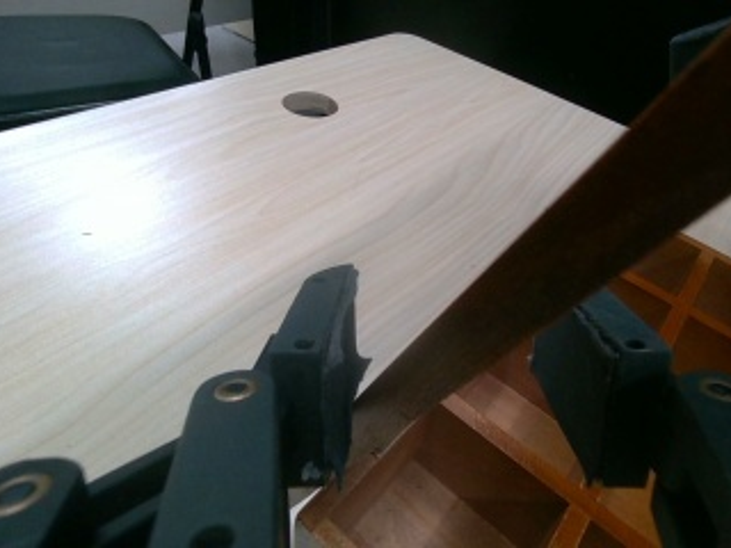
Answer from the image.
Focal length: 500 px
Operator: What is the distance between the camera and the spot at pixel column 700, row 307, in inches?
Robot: 10.5 in
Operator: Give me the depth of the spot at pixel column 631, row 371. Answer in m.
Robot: 0.067 m
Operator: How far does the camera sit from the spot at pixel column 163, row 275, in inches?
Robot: 11.0 in
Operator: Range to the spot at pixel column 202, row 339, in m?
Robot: 0.251 m
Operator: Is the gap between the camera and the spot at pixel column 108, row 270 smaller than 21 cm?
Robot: No
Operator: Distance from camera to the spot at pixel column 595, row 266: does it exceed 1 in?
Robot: Yes
